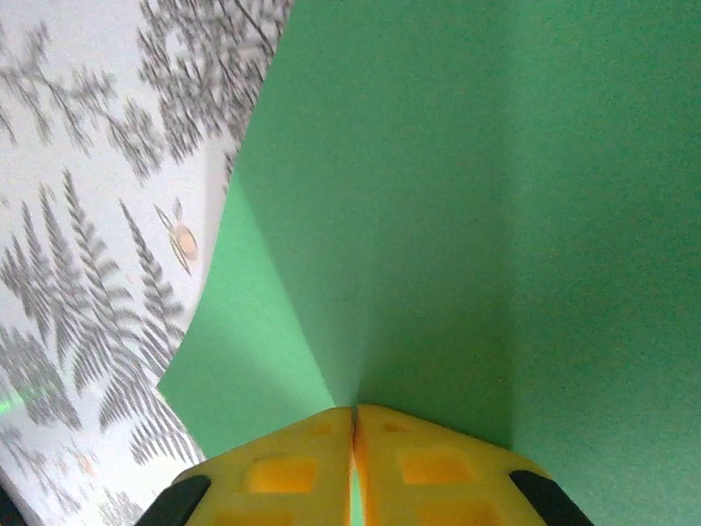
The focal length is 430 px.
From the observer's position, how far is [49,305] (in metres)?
0.164

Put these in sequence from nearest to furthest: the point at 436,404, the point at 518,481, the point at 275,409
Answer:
1. the point at 518,481
2. the point at 436,404
3. the point at 275,409

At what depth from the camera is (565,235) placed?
0.062m

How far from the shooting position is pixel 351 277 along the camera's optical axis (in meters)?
0.083

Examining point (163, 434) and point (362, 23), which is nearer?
point (362, 23)

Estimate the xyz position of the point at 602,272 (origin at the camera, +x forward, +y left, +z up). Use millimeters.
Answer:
(60, -35, -1)

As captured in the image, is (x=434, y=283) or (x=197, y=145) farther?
(x=197, y=145)

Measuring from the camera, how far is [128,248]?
12.4cm

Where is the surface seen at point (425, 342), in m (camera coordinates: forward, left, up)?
(0.078, -0.013, -0.015)

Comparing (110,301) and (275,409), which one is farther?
(110,301)

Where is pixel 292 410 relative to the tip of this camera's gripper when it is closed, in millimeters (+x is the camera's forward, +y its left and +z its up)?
(9, 16, 0)

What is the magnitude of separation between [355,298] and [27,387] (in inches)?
7.98

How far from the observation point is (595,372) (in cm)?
6.4

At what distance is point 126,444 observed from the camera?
0.523 feet

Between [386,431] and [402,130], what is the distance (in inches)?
2.06

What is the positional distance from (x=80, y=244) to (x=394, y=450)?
0.407 ft

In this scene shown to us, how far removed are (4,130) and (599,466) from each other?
0.196 m

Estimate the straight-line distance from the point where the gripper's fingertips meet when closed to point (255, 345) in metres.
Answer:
0.031

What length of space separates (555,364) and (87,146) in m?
0.132

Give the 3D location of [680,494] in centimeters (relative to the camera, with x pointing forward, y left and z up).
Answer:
(6.3, -4.8, -3.4)

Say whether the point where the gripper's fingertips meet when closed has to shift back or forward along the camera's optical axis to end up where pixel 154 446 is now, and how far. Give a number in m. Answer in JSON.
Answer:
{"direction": "forward", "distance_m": 0.055}

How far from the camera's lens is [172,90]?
3.86 inches

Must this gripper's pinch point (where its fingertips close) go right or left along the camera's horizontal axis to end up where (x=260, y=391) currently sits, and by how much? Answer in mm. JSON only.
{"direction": "left", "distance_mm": 25}

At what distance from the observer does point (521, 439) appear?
0.240 ft

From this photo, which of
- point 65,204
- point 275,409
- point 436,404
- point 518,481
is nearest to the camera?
point 518,481

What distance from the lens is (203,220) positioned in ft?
0.341

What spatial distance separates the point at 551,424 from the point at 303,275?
53mm
